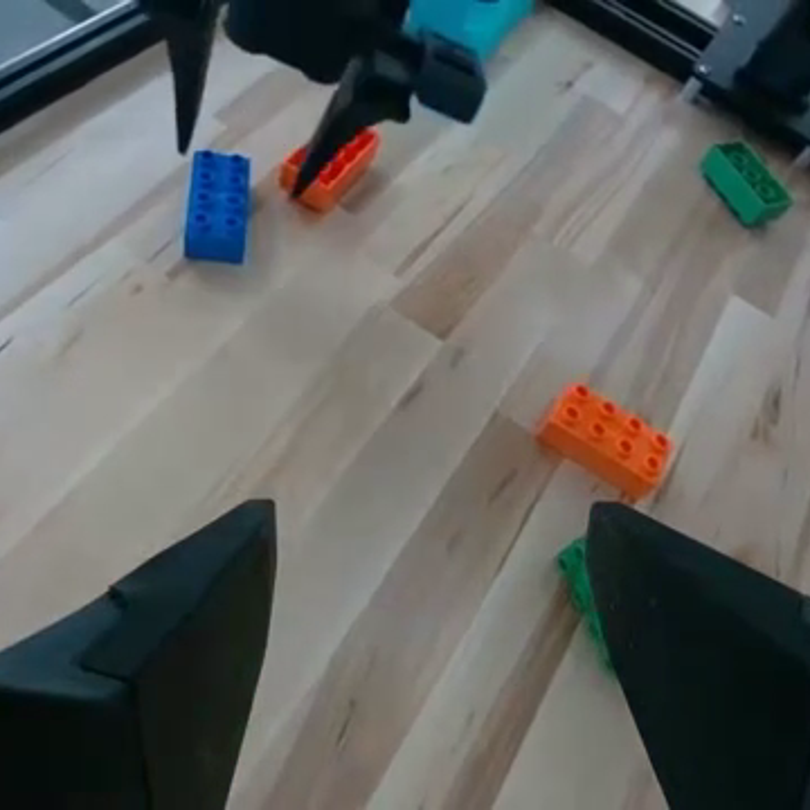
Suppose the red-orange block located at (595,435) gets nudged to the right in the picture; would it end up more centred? no
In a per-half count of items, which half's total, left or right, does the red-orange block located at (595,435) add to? right
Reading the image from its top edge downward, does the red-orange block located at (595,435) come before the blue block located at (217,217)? no
